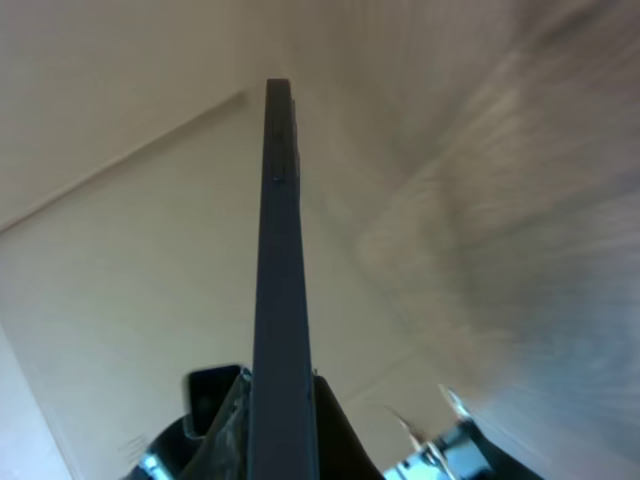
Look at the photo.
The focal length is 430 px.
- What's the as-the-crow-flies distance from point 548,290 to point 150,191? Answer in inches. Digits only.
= 30.0
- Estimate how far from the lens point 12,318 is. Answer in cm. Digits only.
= 80.5
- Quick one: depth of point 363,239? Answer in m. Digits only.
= 0.710
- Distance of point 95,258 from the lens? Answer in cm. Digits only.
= 83.3
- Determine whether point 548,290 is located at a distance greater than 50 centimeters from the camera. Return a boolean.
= False
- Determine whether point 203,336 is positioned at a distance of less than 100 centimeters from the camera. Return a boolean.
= True
